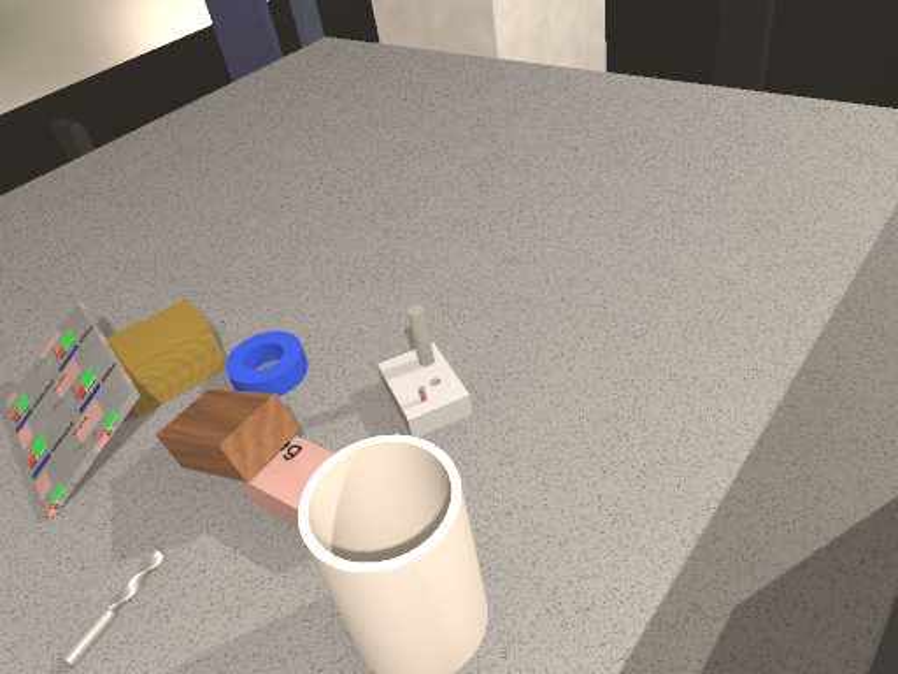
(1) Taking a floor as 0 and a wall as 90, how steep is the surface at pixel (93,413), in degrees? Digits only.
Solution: 32
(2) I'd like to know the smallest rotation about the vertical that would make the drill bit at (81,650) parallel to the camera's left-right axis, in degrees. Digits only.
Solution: 63
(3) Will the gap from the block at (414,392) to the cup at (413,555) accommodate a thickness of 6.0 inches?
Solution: no
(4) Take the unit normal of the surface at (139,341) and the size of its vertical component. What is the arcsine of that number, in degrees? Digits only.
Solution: 90
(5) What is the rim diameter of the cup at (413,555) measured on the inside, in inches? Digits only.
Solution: 2.7
